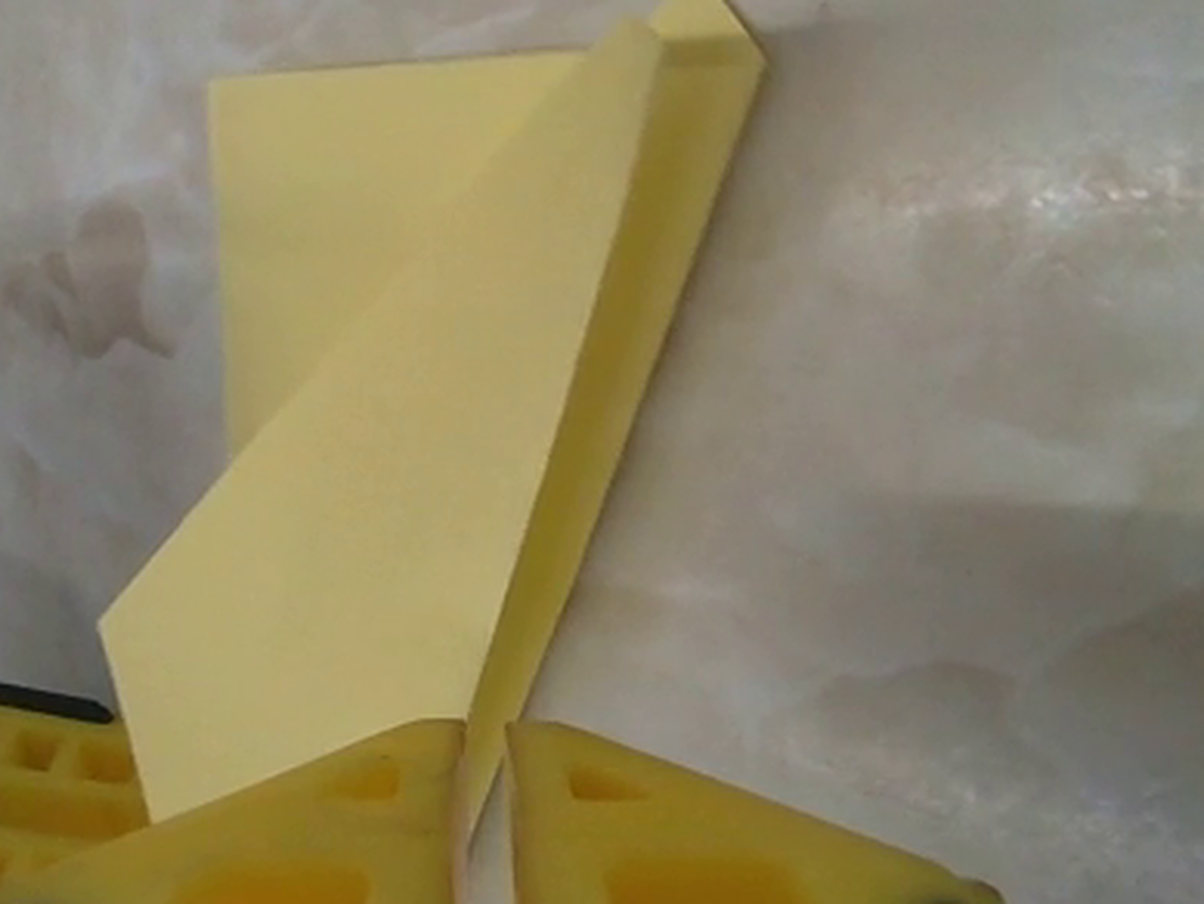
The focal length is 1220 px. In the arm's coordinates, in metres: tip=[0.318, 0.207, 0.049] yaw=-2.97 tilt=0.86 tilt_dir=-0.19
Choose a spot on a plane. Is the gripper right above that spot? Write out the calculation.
Plane: at (419, 404)
Where the gripper would land: (777, 634)
Offset right in the image ≈ -0.048 m
Offset up in the image ≈ 0.015 m
Image right, in the arm's axes = (cos(yaw), sin(yaw)) = (cos(-2.97), sin(-2.97)) = (-0.985, -0.171)
Image up, in the arm's axes = (-sin(yaw), cos(yaw)) = (0.171, -0.985)
Move = offset right * image right + offset up * image up = -0.048 * (-0.985, -0.171) + 0.015 * (0.171, -0.985) = (0.050, -0.007) m
Target = tip + move = (0.318, 0.207) + (0.050, -0.007) = (0.368, 0.200) m
Length of the move = sqrt(0.050^2 + (-0.007)^2) = 0.050 m
Lined up (within 0.02 m)? 0.050 >= 0.02, so no
